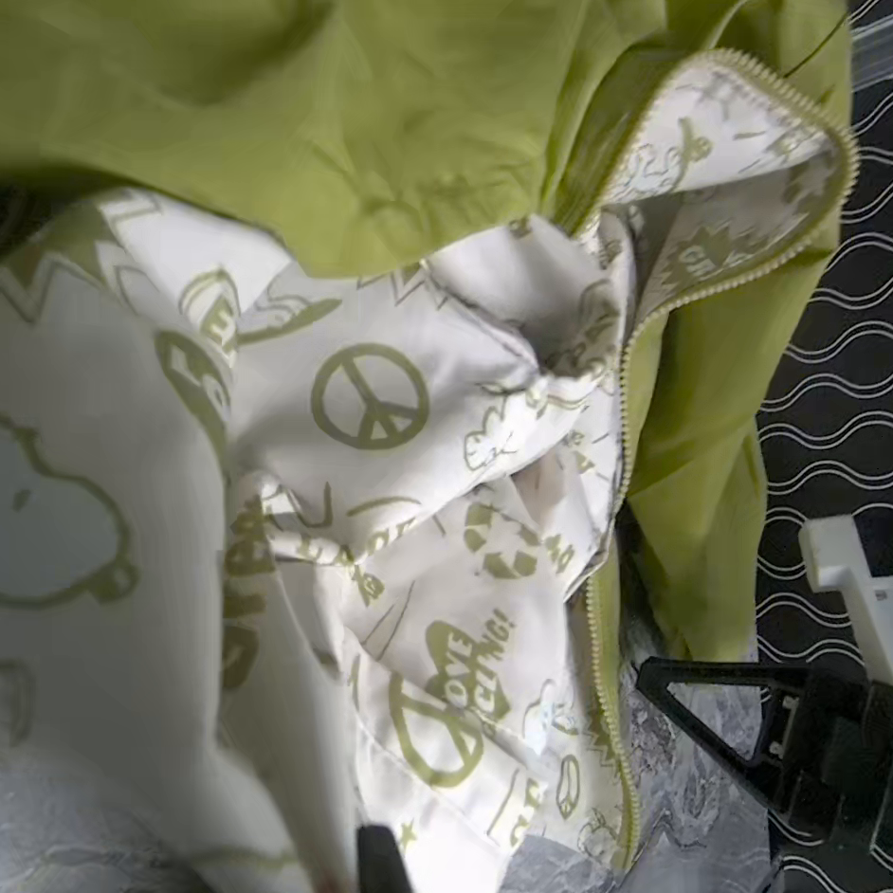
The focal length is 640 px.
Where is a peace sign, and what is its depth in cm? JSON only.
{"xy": [370, 391], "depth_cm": 18.9}
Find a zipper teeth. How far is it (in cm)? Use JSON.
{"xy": [743, 63], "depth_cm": 22.3}
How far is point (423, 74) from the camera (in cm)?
15.8
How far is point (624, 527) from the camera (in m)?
0.419
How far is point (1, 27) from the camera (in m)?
0.109
